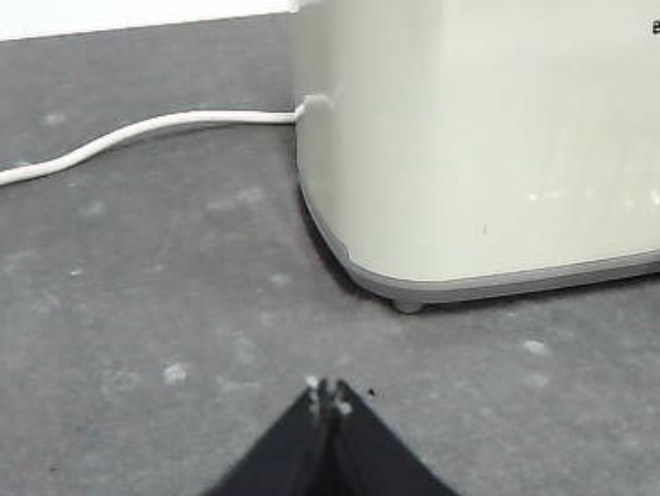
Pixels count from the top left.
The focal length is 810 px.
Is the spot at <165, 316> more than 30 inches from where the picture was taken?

No.

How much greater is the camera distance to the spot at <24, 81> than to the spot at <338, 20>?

12.5 inches.

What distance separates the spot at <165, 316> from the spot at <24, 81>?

13.3 inches.

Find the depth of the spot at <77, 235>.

16.4 inches.

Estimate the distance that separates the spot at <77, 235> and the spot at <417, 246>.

7.5 inches.

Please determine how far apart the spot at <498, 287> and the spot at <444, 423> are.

2.8 inches.

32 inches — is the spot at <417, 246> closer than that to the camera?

Yes.

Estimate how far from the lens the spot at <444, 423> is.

11.7 inches.

